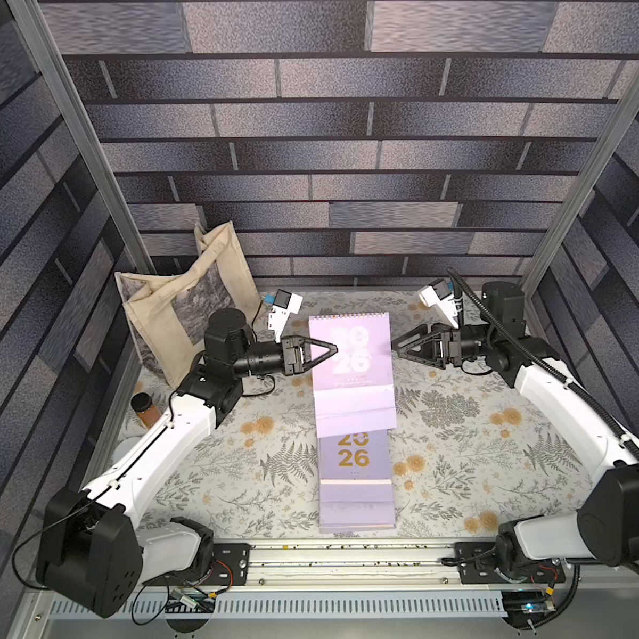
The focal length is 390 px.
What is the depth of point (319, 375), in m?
0.672
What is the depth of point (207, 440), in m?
0.919
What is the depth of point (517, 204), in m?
1.054
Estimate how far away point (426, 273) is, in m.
1.241
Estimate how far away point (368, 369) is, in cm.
70.1
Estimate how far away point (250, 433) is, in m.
0.935
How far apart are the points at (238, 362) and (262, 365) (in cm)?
4.0
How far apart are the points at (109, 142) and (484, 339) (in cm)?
93.6
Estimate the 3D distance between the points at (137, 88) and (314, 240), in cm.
55.3
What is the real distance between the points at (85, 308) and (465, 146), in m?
0.986
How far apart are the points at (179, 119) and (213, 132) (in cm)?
7.5
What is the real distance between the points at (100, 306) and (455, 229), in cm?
98.3
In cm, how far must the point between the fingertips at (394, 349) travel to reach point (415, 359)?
4.8
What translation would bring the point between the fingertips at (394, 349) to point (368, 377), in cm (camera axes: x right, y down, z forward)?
-4.6, 5.1, 0.5
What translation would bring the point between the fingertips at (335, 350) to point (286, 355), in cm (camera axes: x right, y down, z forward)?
-8.2, 0.4, -6.4
